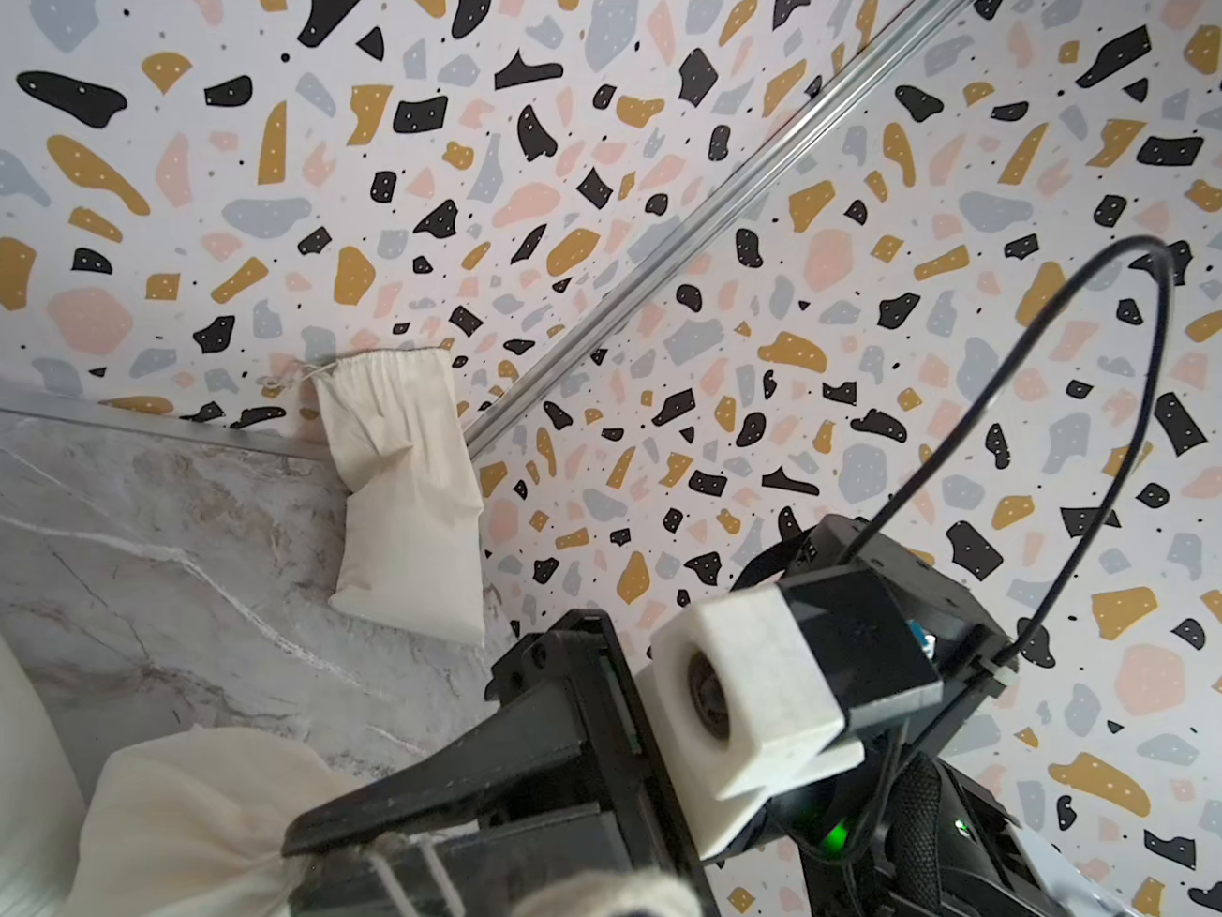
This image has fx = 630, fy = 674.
The camera sees the cream cloth soil bag near (x=412, y=583) at a depth of 0.606 m.
From the image, the width of the cream cloth soil bag near (x=412, y=583) is estimated at 0.141 m.
The real-world length of the cream cloth soil bag near (x=412, y=583) comes to approximately 0.276 m.
